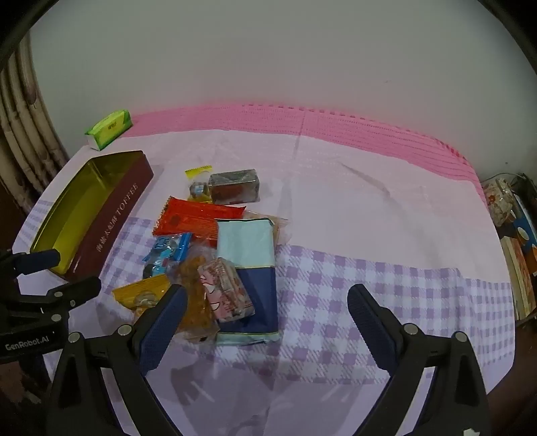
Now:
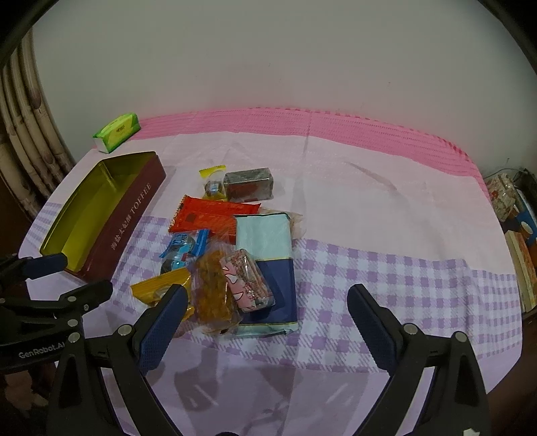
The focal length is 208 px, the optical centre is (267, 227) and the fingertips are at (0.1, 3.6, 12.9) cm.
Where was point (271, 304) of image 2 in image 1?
[250, 314]
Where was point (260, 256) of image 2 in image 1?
[241, 264]
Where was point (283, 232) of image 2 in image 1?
[265, 239]
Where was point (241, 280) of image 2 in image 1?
[218, 291]
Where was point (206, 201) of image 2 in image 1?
[191, 202]
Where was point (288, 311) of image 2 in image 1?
[268, 321]
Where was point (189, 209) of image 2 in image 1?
[174, 211]
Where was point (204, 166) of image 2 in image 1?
[191, 166]
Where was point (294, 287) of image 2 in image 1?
[276, 296]
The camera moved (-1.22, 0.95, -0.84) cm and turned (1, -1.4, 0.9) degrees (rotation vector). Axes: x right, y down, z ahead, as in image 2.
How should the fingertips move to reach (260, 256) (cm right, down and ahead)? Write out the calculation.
Match in image 1: (241, 264)
Lens distortion: too large to triangulate
Depth by eye ~ 19.1 cm
Right of the camera = (x - centre x) * depth / focal length = (260 - 267) * 19.1 / 208 = -0.6 cm
Down from the camera = (y - centre y) * depth / focal length = (256 - 227) * 19.1 / 208 = 2.7 cm
Offset = (right, down, depth) - fingertips = (-0.6, 2.7, 19.1) - (0.1, 3.6, 12.9) = (-0.7, -0.9, 6.2) cm
Would closing now pinch that exact spot? no
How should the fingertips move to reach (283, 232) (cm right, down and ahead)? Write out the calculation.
Match in image 1: (265, 239)
Lens distortion: small
Corrected for the turn = (265, 239) rotated by (-1, 1.4, -0.9) degrees = (270, 243)
Shift in x = 270 - 283 = -13 px
Pixels from centre = 270 - 267 = 3 px
Depth = (focal length * move right - pixels from centre * move ahead) / shift = (208 * (-1.22) - 3 * (-0.84)) / (-13) = (-253.76 - (-2.52)) / (-13) = -251.24 / (-13) = 19.3 cm
Right of the camera = (x - centre x) * depth / focal length = (283 - 267) * 19.3 / 208 = 1.5 cm
Down from the camera = (y - centre y) * depth / focal length = (232 - 227) * 19.3 / 208 = 0.5 cm
Offset = (right, down, depth) - fingertips = (1.5, 0.5, 19.3) - (0.1, 3.6, 12.9) = (1.4, -3.1, 6.4) cm
Would closing now pinch that exact spot? no
